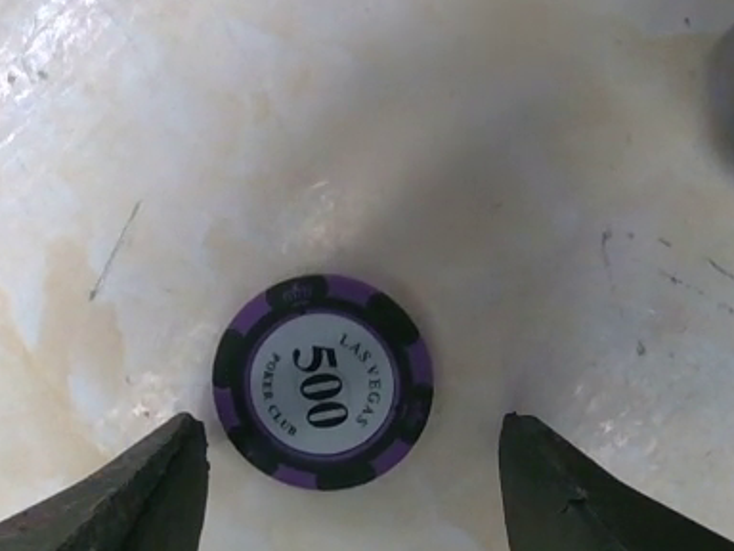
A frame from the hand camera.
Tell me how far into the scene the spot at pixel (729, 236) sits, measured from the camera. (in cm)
14.4 centimeters
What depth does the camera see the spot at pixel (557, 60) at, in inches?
5.6 inches
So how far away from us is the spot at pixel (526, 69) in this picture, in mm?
143 millimeters
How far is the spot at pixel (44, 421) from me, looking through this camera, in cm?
15.5 centimeters
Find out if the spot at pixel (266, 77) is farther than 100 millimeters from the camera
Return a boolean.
true
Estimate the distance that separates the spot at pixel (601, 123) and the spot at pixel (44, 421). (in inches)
4.5 inches
